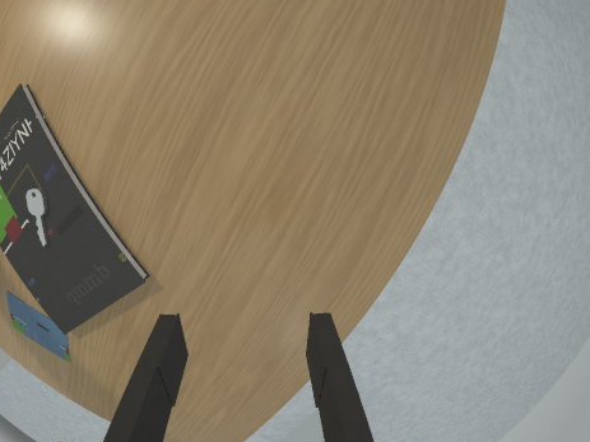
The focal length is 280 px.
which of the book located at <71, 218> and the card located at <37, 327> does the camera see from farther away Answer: card
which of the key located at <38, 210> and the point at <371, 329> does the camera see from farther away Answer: point at <371, 329>
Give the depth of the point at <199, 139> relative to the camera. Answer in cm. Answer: 14.6
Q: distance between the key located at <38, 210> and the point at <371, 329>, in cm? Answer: 134.5
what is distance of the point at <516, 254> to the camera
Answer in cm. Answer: 123.3
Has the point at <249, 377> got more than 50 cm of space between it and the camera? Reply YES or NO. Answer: NO.
